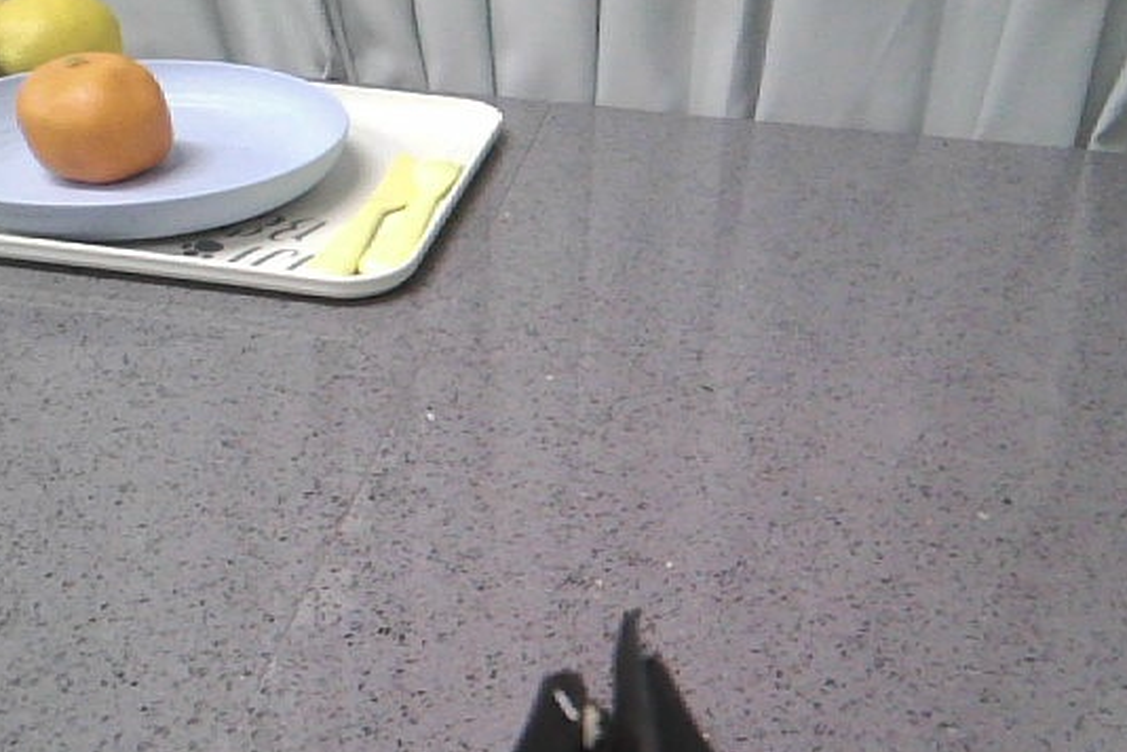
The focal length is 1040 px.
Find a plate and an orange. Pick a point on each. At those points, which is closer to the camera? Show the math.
Plate: pixel (260, 134), depth ≈ 64.5 cm
Orange: pixel (96, 119), depth ≈ 52.0 cm
Comparison: 52.0 < 64.5
Closer: orange
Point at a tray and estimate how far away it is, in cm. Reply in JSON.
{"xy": [264, 254], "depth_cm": 51.1}
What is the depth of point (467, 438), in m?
0.403
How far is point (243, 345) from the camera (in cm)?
44.6
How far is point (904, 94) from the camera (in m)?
0.709
